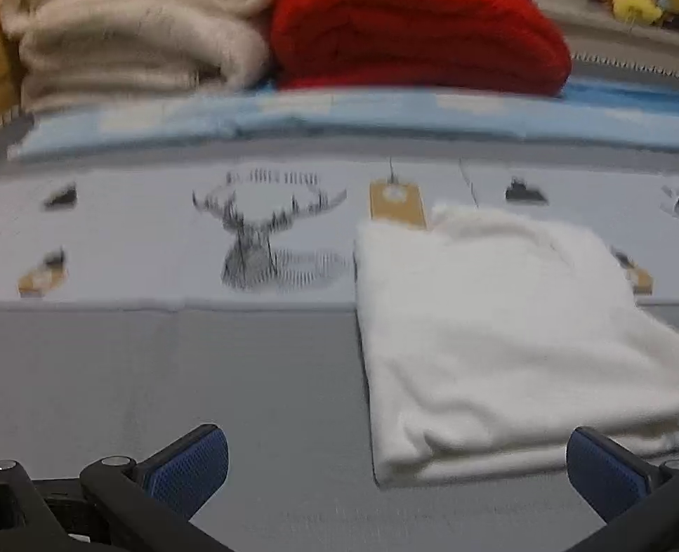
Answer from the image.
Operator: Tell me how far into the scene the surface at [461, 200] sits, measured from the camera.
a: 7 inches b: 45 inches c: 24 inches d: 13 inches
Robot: c
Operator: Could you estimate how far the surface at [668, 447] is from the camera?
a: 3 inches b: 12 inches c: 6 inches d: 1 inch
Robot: b
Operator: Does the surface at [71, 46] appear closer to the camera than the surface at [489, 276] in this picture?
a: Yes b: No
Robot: b
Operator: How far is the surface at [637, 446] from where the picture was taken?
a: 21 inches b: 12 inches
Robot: b
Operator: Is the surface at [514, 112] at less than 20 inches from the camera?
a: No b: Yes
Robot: a
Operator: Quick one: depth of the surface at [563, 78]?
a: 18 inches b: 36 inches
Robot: b
